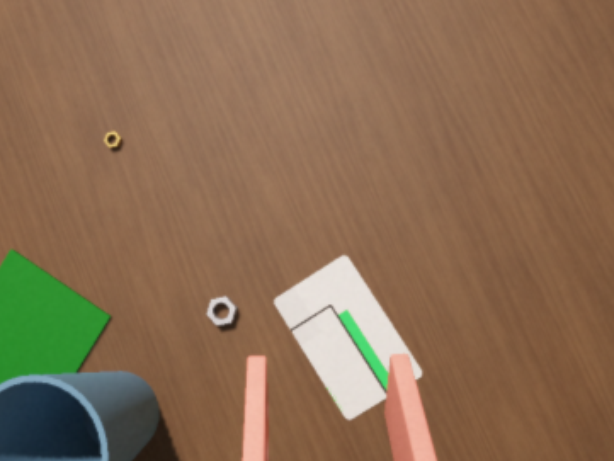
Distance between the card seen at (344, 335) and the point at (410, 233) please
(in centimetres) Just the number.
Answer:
7.4
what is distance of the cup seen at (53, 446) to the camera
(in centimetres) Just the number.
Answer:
35.6
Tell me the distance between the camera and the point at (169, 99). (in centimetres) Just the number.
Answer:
41.4
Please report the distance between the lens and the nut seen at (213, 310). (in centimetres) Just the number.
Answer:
39.1
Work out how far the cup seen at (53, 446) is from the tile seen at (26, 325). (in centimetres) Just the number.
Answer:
8.8
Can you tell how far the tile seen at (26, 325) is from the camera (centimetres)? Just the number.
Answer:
40.5
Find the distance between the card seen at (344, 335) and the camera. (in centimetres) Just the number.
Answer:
38.8
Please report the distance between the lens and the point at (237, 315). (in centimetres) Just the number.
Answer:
39.6
